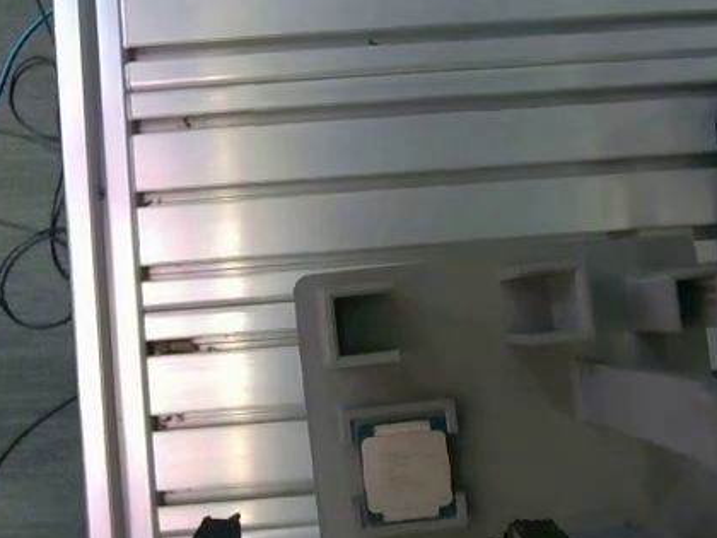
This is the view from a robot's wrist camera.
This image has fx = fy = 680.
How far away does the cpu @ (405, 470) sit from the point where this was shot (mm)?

The camera is 337 mm from the cpu @ (405, 470).

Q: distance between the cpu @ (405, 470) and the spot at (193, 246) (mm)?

I'd say 160 mm.

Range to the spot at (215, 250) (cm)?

Roughly 35.9 cm.

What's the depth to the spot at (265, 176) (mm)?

Depth: 363 mm.

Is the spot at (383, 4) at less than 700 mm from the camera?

Yes

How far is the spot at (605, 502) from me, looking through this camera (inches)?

14.1 in or so.

